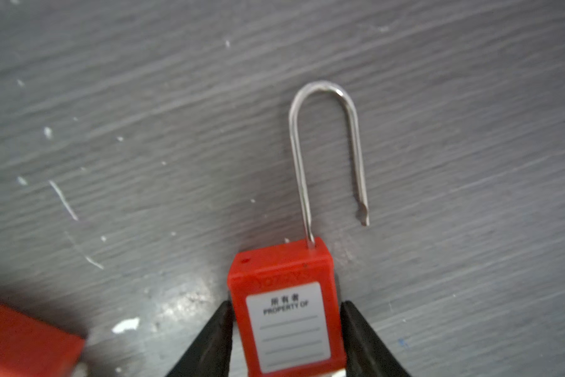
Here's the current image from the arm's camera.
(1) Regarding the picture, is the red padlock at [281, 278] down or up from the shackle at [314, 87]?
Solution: down
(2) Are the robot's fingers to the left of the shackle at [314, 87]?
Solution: yep
